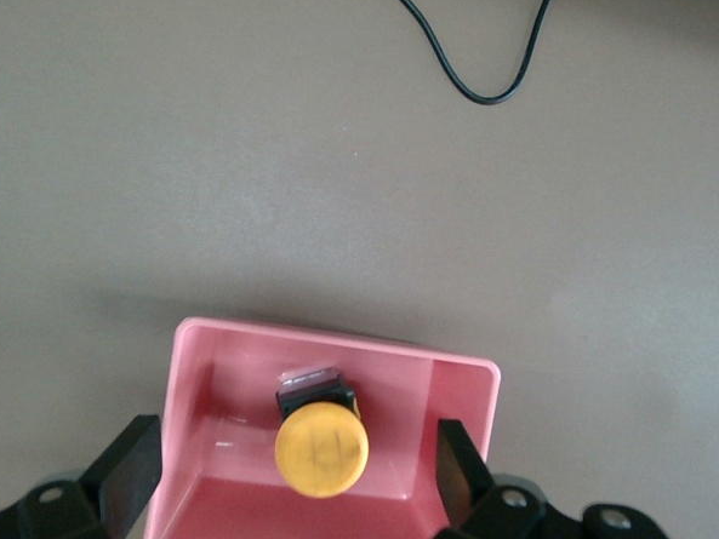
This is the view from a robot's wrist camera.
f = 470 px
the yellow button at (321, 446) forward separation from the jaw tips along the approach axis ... 2.7 cm
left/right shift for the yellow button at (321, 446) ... 0.6 cm right
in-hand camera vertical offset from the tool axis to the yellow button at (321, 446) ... 2.0 cm down
